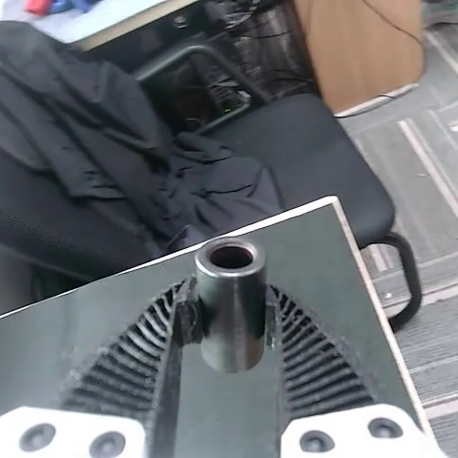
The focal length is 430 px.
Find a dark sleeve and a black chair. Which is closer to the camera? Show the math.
Dark sleeve: at (230, 297), depth: about 12.0 cm
Black chair: at (25, 202), depth: about 59.9 cm
Compare the depths: 12.0 < 59.9
Closer to the camera: dark sleeve
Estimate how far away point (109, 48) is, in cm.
87.0
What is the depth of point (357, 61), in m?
1.323
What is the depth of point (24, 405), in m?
0.431
